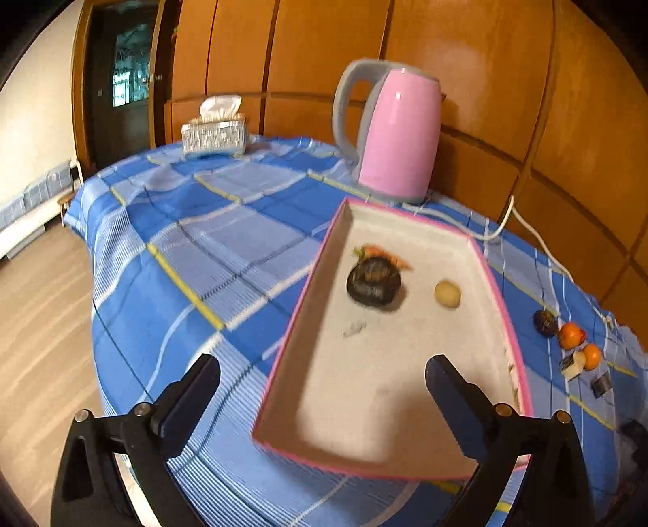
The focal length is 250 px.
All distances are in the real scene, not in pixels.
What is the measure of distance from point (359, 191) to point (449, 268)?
210 millimetres

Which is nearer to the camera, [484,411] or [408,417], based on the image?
[484,411]

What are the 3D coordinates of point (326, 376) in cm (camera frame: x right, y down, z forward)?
(0.3, 6.5, 16.3)

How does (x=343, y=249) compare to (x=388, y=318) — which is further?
(x=343, y=249)

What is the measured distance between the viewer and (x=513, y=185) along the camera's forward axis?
0.398 meters

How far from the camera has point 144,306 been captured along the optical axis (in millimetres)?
199

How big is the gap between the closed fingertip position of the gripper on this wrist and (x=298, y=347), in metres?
0.048

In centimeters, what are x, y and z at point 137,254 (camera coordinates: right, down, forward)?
(-21.7, -3.3, 23.4)

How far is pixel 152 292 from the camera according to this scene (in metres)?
0.203

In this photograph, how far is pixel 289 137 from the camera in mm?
684

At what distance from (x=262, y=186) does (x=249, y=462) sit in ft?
1.306

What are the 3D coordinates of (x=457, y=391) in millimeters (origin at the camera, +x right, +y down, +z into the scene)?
(50, 40, 76)

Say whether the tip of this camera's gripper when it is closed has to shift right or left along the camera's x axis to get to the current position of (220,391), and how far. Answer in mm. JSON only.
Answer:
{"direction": "left", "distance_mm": 71}

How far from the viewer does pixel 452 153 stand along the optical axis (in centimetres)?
44.8

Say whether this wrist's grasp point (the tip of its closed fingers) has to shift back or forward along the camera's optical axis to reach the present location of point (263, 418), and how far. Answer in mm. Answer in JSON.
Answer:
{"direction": "back", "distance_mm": 18}

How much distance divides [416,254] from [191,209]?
0.314m

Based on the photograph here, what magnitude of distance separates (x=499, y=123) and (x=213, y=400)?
643 mm

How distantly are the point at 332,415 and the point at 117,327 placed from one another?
24.1 centimetres

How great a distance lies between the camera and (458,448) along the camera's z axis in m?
0.126

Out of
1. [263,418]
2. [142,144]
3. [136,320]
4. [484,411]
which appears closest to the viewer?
[484,411]

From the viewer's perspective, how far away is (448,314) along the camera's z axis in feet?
0.731

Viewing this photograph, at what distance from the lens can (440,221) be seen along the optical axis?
380mm

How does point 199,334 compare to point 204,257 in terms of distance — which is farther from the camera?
point 204,257

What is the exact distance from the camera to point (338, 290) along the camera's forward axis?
228 mm

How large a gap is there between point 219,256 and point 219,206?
0.130m

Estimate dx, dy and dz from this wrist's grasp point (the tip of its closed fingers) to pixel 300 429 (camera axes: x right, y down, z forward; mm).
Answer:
(-13, 55, 3)

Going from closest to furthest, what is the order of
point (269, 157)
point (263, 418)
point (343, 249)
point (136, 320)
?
point (263, 418), point (136, 320), point (343, 249), point (269, 157)
